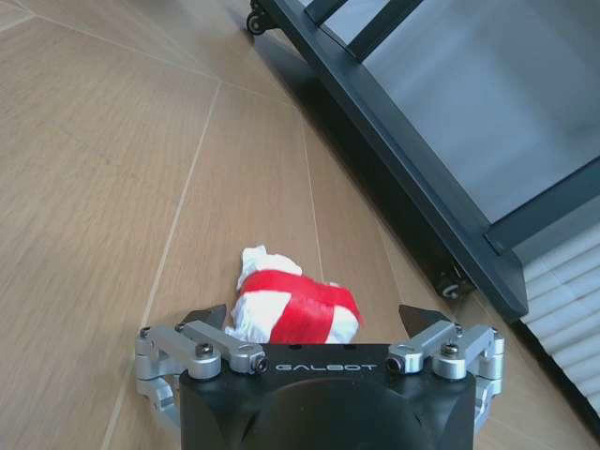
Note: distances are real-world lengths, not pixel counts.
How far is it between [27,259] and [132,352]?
0.198 ft

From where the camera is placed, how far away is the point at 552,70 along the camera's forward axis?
2.554 ft

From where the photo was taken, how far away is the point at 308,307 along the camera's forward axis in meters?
0.221

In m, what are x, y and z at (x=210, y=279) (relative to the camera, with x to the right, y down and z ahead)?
(-0.053, 0.032, 0.229)

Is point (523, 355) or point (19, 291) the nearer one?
point (19, 291)

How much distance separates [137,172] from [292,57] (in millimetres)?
659

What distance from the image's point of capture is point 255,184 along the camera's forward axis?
343 mm

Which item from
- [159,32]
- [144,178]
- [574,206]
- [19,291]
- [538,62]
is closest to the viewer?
[19,291]

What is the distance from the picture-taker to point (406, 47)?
3.003 feet

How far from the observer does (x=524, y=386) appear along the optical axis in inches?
22.08

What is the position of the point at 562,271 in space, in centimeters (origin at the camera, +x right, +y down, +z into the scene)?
(49.7, 8.1, 67.9)

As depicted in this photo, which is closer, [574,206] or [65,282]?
[65,282]

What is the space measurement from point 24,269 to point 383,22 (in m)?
0.876

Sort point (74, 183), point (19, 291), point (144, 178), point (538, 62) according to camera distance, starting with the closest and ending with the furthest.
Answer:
point (19, 291)
point (74, 183)
point (144, 178)
point (538, 62)

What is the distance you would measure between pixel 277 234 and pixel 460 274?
12.44 inches

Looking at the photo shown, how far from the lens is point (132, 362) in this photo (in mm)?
164

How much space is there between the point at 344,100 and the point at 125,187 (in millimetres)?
389

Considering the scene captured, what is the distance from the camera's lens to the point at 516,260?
27.41 inches

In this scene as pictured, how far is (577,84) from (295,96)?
608 mm

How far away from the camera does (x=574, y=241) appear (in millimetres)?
675

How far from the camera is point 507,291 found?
1.534 feet

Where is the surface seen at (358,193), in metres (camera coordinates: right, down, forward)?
(0.094, -0.052, 0.552)

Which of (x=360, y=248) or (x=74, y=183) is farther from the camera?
(x=360, y=248)
